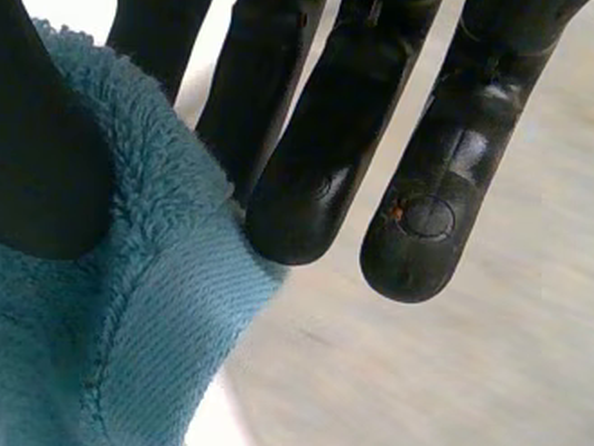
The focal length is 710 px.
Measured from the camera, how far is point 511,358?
0.583 m

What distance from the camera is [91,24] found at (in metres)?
0.734

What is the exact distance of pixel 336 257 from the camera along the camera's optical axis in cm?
68.5

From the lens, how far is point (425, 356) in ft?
1.996

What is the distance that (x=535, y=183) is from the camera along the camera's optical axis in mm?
649

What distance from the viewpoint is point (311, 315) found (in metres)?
0.664

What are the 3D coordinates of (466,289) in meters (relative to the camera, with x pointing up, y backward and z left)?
(-0.057, -0.624, -0.141)

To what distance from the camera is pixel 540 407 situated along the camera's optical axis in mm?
558

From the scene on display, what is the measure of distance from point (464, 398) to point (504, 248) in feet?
0.438

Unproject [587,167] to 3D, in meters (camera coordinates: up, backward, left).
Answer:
(0.045, -0.640, -0.239)

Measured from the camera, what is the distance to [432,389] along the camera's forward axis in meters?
0.593

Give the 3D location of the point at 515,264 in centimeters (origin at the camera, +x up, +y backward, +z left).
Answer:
(-3.6, -62.0, -17.8)

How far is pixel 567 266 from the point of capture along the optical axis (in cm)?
60.4
